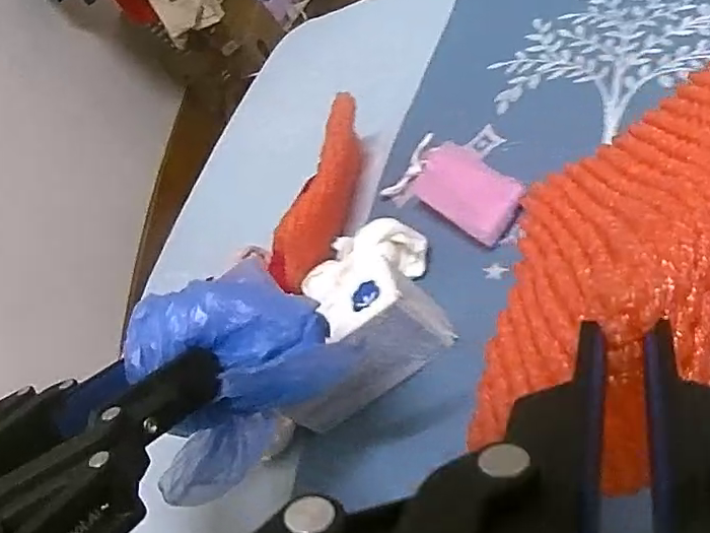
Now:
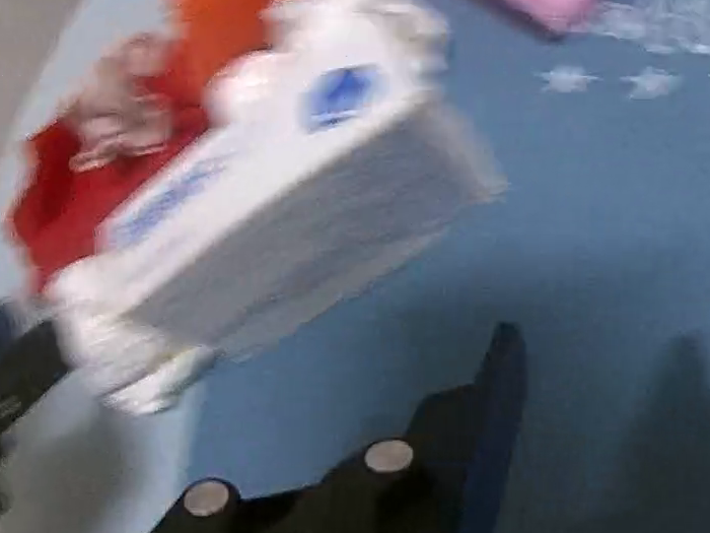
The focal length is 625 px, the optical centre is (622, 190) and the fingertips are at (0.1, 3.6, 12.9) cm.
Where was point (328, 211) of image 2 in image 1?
[366, 348]
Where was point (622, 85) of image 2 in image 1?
[528, 268]
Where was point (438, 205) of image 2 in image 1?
[423, 346]
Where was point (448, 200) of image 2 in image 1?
[428, 343]
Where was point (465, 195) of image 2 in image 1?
[437, 340]
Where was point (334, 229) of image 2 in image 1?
[367, 360]
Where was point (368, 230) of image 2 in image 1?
[385, 360]
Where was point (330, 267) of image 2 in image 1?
[365, 380]
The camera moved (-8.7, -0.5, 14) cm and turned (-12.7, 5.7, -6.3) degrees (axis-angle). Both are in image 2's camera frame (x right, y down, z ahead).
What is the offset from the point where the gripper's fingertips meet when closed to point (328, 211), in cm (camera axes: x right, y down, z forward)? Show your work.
Same point in image 1: (366, 348)
Lens distortion: too large to triangulate
Estimated depth ≈ 14.0 cm
Right of the camera ≈ -7.2 cm
Down from the camera ≈ 0.5 cm
Offset = (right, down, depth) − fingertips = (-7.2, 0.5, 14.0) − (0.1, 3.6, 12.9) = (-7.3, -3.1, 1.1) cm
Would closing now pinch that exact spot? no
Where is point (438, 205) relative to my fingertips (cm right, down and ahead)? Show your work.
Same point in image 1: (423, 346)
Lens distortion: too large to triangulate
Estimated depth ≈ 16.3 cm
Right of the camera ≈ -5.0 cm
Down from the camera ≈ 0.4 cm
Offset = (right, down, depth) − fingertips = (-5.0, 0.4, 16.3) − (0.1, 3.6, 12.9) = (-5.1, -3.2, 3.4) cm
Would closing now pinch that exact spot? no
